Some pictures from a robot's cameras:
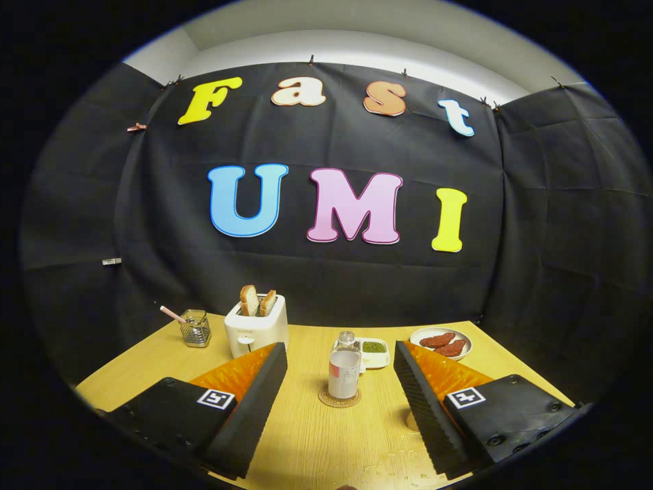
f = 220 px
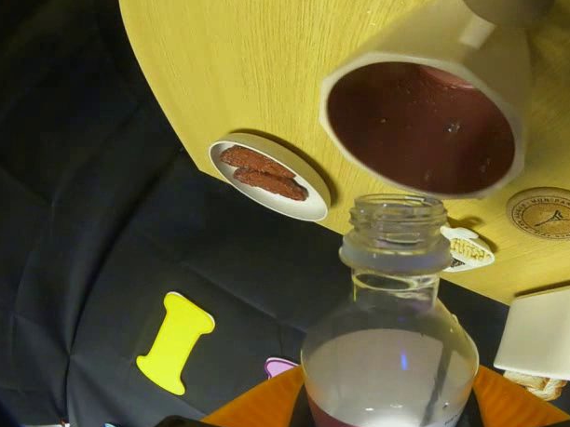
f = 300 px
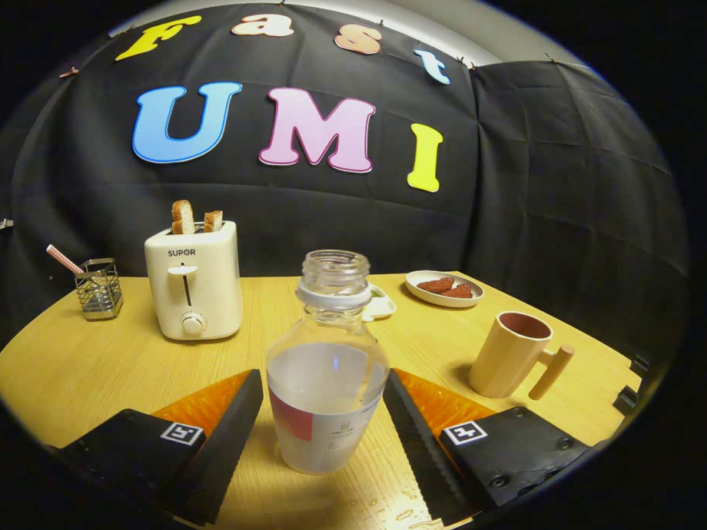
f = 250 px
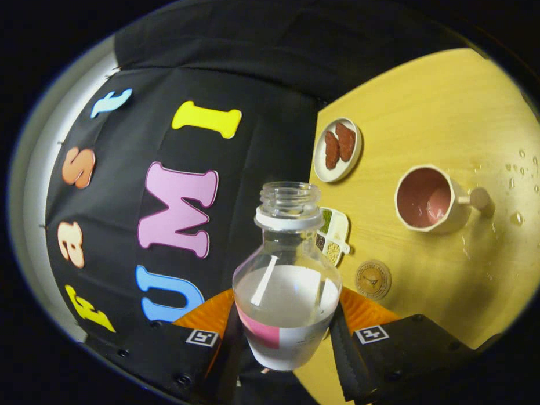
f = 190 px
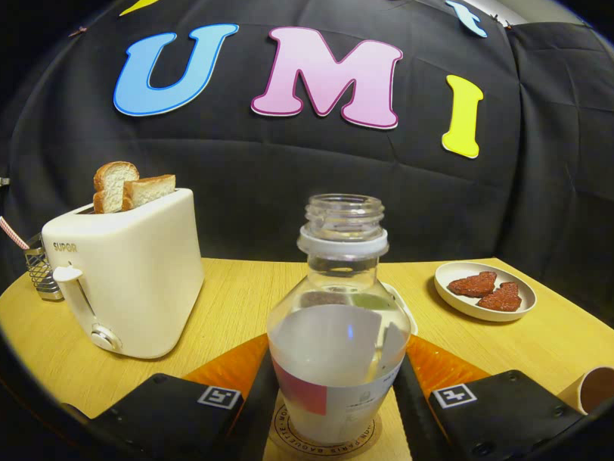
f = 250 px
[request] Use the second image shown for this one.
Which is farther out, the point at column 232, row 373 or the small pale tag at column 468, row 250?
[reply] The point at column 232, row 373.
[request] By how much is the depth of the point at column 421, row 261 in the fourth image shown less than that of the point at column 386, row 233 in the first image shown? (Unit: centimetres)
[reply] 57.5 cm.
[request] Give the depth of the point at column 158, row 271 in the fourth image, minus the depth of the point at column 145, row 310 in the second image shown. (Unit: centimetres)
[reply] -15.2 cm.
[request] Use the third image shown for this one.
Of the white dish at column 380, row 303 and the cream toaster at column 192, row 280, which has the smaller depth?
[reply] The cream toaster.
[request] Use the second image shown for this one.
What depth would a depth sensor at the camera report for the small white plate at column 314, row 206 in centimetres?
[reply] Around 49.0 cm.
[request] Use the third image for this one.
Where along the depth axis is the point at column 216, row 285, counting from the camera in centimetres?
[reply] Around 27.5 cm.
